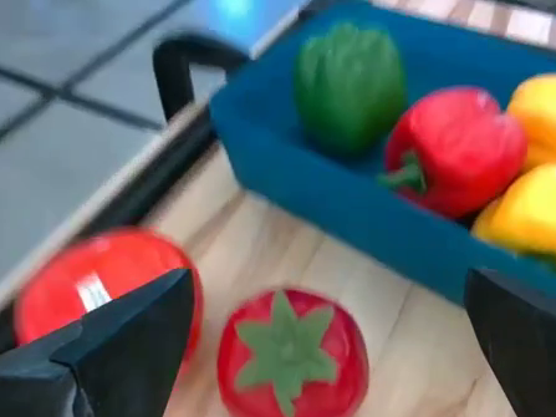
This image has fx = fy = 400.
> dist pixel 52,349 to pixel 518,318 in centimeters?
Approximately 8.8 centimetres.
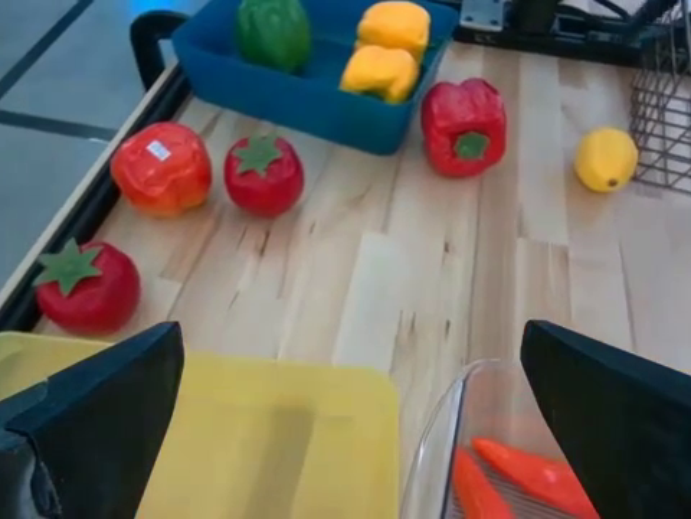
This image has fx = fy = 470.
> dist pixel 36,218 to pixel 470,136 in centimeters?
Approximately 147.5 centimetres.
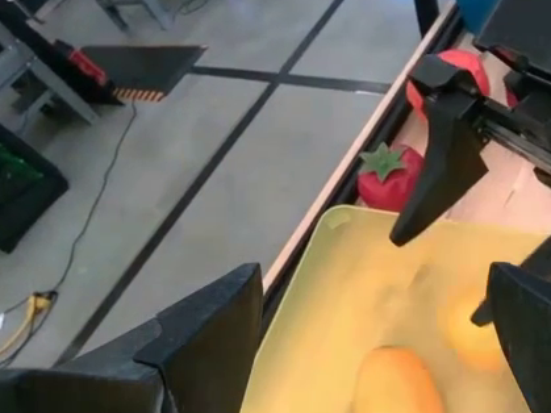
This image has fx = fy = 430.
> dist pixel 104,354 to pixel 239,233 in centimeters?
Approximately 162.5 centimetres.
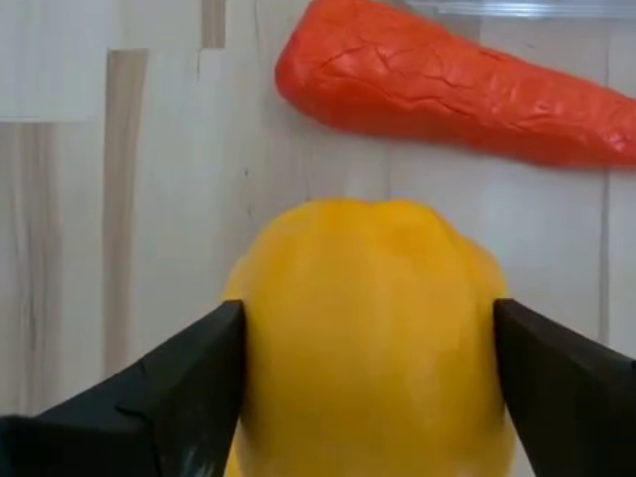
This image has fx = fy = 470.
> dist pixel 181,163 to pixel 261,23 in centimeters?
Approximately 5.5 centimetres.
